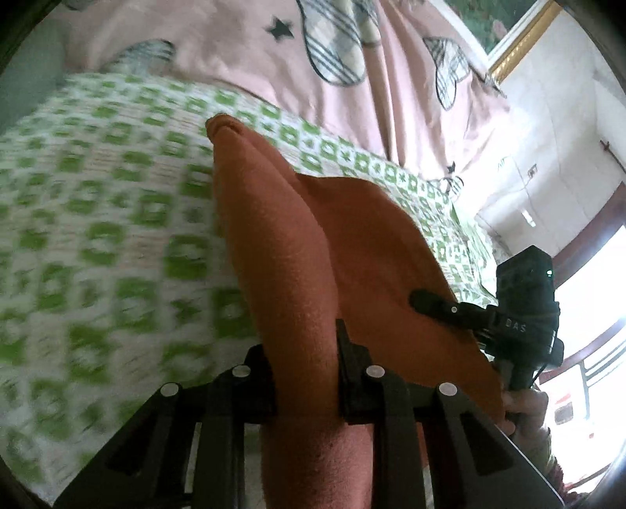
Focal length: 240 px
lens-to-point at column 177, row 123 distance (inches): 10
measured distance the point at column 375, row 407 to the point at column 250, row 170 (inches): 5
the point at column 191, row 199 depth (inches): 9
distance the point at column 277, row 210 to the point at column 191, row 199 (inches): 6
